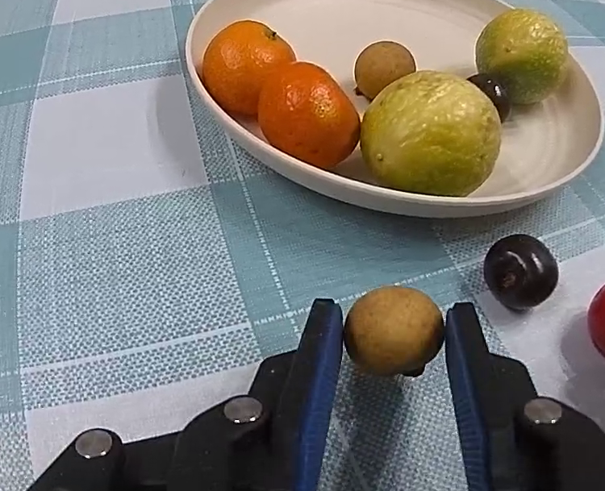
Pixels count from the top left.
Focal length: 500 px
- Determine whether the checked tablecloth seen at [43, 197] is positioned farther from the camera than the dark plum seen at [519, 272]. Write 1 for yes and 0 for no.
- 1
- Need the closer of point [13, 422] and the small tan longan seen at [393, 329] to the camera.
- the small tan longan seen at [393, 329]
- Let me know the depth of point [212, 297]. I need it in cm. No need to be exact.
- about 18 centimetres
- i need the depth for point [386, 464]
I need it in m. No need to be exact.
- about 0.15 metres
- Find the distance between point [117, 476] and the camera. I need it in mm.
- about 67 millimetres
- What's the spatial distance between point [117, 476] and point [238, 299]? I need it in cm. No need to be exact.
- about 12 centimetres
